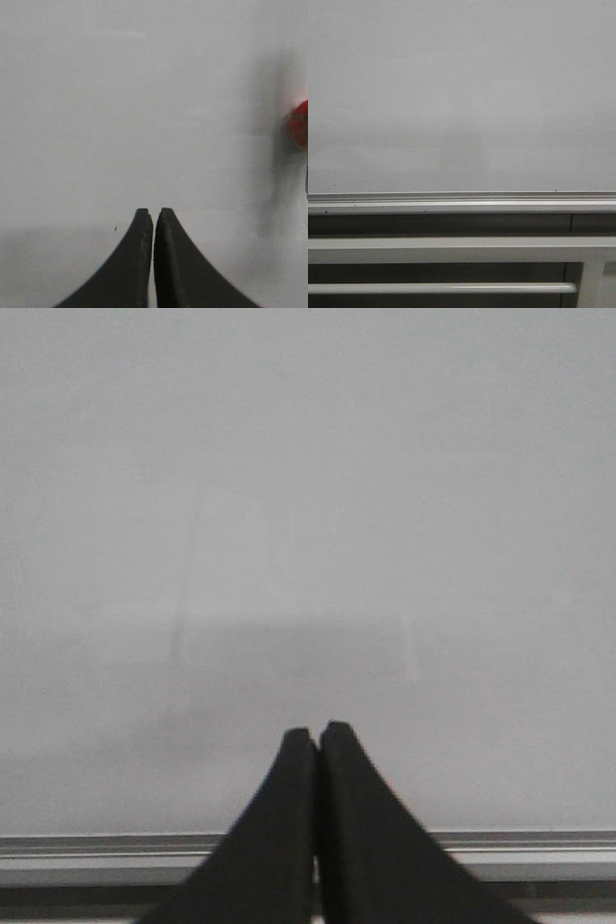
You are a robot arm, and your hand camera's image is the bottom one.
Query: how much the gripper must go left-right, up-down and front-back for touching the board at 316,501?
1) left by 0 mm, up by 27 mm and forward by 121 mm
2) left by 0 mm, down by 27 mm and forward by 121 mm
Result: 1
